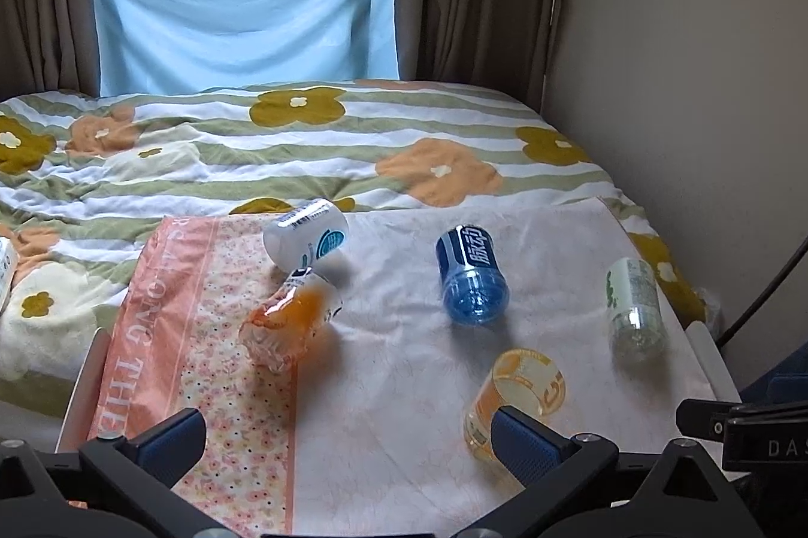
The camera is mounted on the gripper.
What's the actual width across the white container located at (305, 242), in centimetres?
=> 5.9 centimetres
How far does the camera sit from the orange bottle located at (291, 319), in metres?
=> 0.365 metres
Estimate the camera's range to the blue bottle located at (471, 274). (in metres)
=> 0.401 metres
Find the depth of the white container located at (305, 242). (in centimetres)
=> 44.3 centimetres
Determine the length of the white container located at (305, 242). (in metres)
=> 0.090 metres
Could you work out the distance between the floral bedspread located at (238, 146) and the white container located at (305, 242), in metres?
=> 0.706 metres
